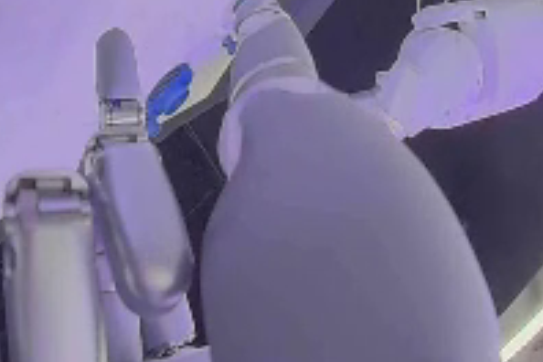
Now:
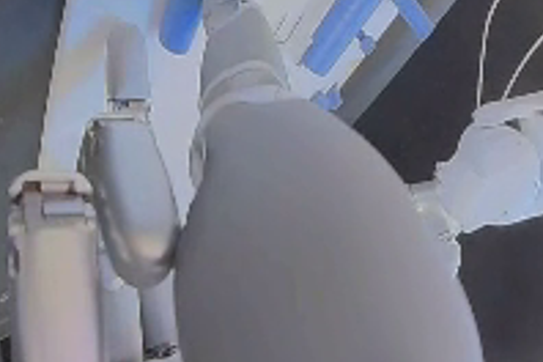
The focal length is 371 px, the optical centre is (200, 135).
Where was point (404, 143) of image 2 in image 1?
[347, 57]
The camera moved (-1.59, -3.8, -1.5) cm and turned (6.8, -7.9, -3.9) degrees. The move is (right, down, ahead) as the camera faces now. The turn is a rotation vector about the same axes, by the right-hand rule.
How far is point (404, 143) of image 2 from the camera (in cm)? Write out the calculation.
Same point in image 1: (347, 57)
Lens distortion: too large to triangulate
Depth ≈ 75.4 cm
